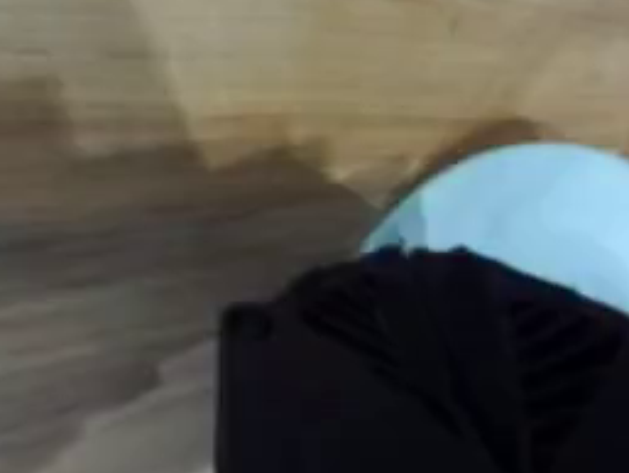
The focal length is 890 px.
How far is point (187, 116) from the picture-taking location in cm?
16.1

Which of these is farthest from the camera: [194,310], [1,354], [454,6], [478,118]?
[478,118]

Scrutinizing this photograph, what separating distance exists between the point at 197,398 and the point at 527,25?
0.390ft

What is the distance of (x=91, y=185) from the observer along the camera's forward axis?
153 mm

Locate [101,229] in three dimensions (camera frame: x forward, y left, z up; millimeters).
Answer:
(157, 38, 1)

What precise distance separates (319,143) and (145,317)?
0.168 ft

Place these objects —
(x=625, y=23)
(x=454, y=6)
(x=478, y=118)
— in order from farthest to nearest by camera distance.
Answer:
(x=625, y=23), (x=478, y=118), (x=454, y=6)

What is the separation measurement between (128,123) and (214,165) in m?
0.022

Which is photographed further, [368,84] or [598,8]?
[598,8]

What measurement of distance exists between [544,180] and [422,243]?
0.035 meters

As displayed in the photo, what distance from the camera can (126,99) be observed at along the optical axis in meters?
0.151

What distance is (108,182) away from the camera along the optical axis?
0.155 metres

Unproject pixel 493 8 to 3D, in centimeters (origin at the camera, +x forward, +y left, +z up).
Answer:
(21.1, -4.1, 5.3)

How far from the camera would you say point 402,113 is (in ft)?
0.665

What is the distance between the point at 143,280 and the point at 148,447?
39mm

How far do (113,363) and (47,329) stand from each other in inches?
0.72

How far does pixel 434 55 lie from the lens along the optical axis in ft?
0.665

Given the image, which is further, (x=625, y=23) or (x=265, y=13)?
(x=625, y=23)

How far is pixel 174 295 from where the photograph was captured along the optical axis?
0.575ft

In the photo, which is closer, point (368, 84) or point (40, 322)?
point (40, 322)

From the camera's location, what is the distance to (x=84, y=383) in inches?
6.60

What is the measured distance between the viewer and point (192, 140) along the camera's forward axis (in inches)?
6.47

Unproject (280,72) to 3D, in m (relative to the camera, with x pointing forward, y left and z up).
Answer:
(0.173, 0.007, 0.032)
